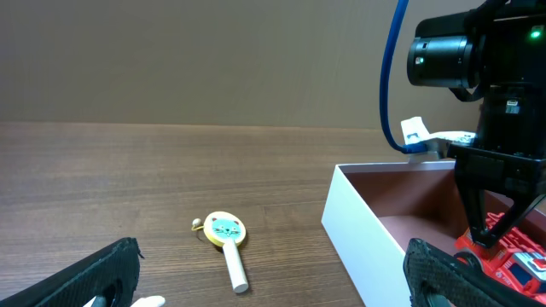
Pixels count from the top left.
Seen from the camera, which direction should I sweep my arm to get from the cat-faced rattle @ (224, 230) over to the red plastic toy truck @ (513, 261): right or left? right
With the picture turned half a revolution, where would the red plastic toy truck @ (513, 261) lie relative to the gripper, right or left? left
